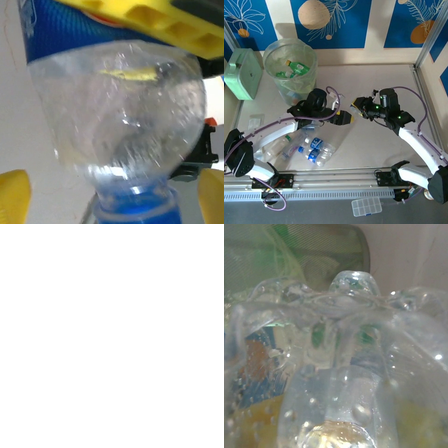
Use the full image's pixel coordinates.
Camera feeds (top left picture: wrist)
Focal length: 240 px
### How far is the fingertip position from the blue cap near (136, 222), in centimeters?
The separation between the fingertips and the blue cap near (136, 222) measures 2cm.

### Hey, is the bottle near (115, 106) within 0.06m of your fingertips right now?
Yes.

